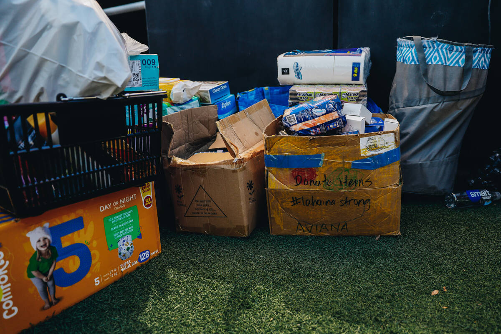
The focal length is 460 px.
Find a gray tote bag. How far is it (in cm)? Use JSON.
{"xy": [435, 107], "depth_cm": 169.7}
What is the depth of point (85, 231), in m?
1.269
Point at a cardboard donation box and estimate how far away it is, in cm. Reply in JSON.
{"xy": [332, 183], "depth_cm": 148.9}
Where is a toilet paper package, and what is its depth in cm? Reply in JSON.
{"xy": [325, 67], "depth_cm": 183.6}
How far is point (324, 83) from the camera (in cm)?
188.0
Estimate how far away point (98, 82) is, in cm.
111.5
